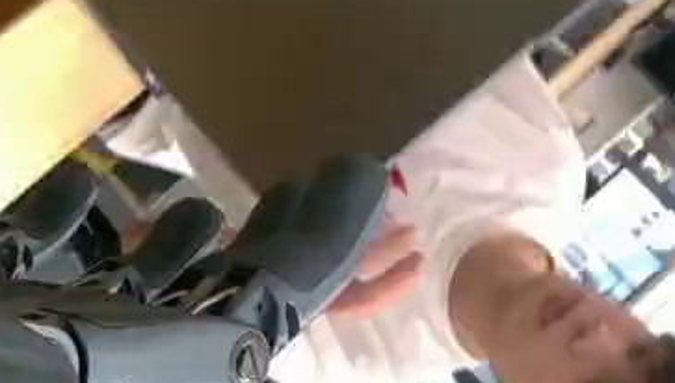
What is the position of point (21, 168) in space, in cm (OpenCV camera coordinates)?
(-26.4, -1.8, 64.4)

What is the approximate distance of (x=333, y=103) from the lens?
0.354m

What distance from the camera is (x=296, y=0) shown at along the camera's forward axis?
0.384 m

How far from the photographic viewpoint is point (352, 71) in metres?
0.359

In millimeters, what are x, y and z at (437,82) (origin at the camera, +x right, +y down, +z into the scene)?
(41, -46, 347)

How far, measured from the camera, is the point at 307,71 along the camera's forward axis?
36.4 centimetres

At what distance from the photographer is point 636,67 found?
3.219 m

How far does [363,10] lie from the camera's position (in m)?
0.373

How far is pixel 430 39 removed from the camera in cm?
35.7

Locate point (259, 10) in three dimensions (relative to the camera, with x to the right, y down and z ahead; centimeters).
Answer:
(-3.8, -8.8, 38.7)

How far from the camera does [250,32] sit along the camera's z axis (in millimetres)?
382

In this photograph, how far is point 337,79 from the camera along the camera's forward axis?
0.359 meters
